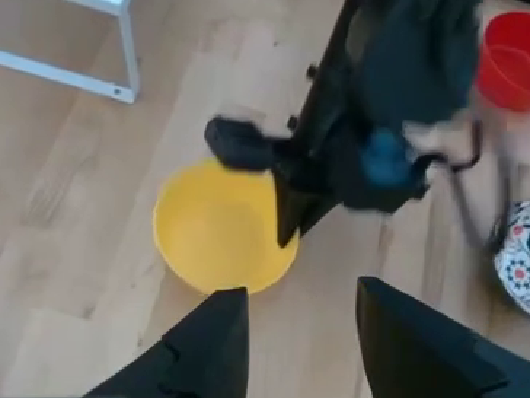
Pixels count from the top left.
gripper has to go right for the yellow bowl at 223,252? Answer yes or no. no
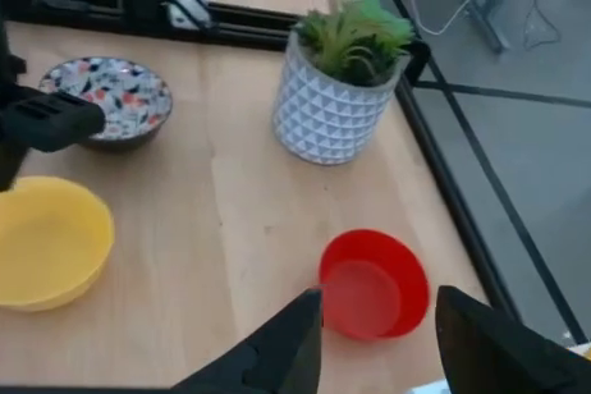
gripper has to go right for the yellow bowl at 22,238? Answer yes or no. no
